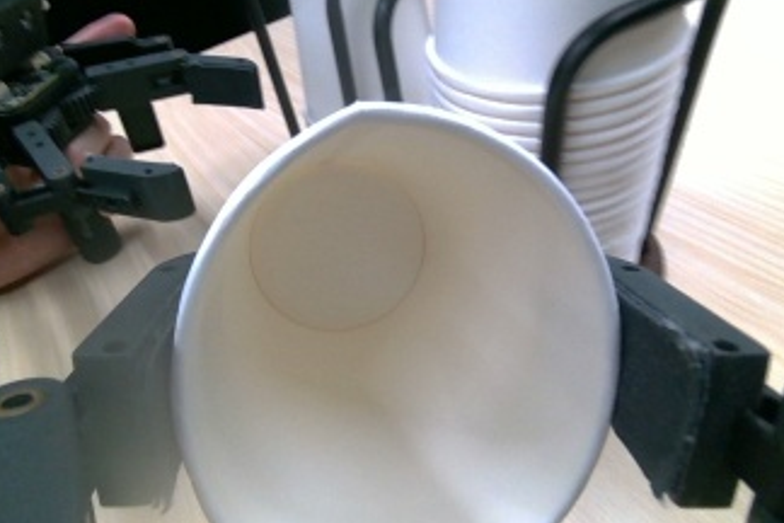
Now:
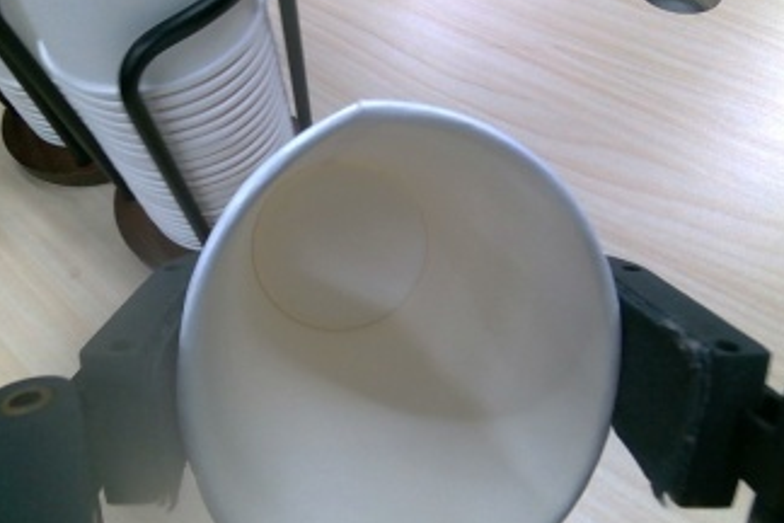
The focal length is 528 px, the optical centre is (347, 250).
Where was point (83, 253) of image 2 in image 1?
hidden
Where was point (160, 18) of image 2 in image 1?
[616, 10]
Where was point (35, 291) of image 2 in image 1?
hidden
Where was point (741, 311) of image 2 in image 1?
out of view
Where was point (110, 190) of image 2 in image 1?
hidden
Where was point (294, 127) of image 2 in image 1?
[649, 190]
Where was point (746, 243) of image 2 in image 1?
out of view
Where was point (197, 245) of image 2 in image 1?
hidden
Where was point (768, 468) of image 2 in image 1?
on the gripper
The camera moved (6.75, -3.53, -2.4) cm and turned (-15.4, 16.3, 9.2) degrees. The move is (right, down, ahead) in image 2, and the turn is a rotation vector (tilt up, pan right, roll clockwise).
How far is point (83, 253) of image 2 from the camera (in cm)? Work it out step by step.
Match in image 1: hidden, so can't triangulate
Estimated depth ≈ 25.9 cm
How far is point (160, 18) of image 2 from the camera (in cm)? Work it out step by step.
Match in image 1: (616, 10)
Lens distortion: small
Corrected for the turn = (616, 10) rotated by (15.4, -16.3, -9.2) degrees = (422, -189)
Parallax in x = 422 - 160 = 262 px
Pixels from centre = 422 - 347 = 75 px
Depth = (focal length · move right - pixels from centre · move ahead) / parallax = (528 · 6.75 - 75 · (-2.4)) / 262 = (3564 - (-180)) / 262 = 3744 / 262 = 14.3 cm
